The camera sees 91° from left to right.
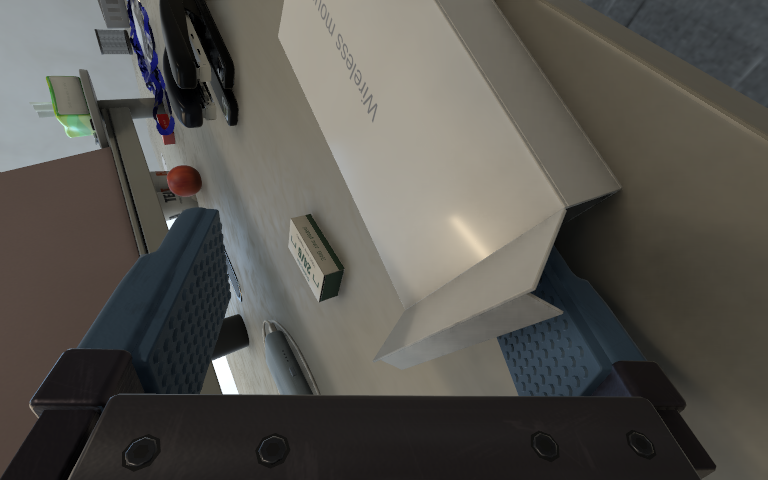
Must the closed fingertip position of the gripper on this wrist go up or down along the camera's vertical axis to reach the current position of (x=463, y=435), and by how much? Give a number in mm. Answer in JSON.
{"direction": "down", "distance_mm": 23}

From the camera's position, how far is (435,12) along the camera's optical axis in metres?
0.11

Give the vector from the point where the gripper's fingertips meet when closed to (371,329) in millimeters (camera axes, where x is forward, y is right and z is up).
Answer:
(138, -4, -54)

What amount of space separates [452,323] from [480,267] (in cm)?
2.3

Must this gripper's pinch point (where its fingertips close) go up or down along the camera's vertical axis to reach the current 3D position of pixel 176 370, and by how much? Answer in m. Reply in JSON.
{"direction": "down", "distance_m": 0.020}

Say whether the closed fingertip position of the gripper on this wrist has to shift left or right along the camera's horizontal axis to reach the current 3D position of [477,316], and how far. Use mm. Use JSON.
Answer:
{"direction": "right", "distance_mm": 28}

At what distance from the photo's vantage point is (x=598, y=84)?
0.348 ft

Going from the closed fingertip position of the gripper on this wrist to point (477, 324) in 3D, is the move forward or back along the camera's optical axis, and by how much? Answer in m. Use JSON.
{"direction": "back", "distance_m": 0.031}

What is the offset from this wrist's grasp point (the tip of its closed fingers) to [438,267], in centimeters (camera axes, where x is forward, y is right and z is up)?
(1.0, 2.5, -0.1)

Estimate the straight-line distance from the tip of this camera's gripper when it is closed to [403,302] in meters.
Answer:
0.04

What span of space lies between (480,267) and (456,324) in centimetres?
2.3

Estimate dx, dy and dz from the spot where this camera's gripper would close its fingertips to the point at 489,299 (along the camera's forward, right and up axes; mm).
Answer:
(-39, 30, -6)

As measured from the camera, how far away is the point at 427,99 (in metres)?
0.12

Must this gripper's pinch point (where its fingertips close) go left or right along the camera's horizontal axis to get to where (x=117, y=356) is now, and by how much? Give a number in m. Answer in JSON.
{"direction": "left", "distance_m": 0.044}

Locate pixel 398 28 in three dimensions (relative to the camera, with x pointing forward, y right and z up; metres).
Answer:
(0.127, 0.005, 0.071)

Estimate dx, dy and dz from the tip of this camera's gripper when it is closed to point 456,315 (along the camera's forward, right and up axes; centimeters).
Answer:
(-2.6, 2.4, -1.2)

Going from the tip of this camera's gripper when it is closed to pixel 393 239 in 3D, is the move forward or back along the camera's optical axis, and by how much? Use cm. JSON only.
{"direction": "forward", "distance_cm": 3.1}

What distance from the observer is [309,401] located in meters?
0.06

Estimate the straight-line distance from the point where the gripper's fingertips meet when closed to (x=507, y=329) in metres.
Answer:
0.05

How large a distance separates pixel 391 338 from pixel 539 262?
0.273 ft
